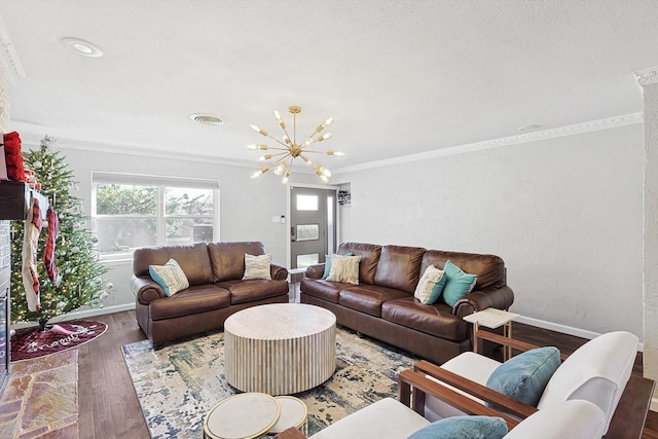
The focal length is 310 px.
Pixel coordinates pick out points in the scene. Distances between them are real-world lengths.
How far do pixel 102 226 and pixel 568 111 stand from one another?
19.5 ft

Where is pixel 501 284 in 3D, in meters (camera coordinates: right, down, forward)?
(1.79, 0.67, 3.19)

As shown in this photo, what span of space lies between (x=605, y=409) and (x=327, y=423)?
59.4 inches

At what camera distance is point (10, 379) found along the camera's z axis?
256cm

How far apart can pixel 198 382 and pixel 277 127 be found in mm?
2642

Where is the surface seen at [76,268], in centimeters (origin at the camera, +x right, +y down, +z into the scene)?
(-296, 58, 361)

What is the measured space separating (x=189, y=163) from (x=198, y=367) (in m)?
3.47

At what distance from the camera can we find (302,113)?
10.0 ft

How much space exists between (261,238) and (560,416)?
5528mm

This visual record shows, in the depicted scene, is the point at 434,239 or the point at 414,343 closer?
the point at 414,343

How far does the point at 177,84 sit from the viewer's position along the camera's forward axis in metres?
2.40

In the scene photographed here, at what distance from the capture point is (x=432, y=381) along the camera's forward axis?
1.47 metres

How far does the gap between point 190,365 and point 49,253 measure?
1.73m

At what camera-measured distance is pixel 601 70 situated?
221 centimetres

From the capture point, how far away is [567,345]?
10.7ft

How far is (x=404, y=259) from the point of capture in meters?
3.81

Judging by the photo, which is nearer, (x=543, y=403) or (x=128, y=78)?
(x=543, y=403)

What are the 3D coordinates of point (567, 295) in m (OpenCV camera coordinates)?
(2.78, 0.89, 3.60)

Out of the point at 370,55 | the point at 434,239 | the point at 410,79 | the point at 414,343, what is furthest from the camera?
the point at 434,239

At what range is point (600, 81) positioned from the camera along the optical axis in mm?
2393

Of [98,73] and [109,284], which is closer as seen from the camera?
[98,73]

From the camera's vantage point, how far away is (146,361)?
2912 mm

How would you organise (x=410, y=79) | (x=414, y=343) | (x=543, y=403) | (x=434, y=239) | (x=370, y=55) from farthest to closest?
(x=434, y=239)
(x=414, y=343)
(x=410, y=79)
(x=370, y=55)
(x=543, y=403)
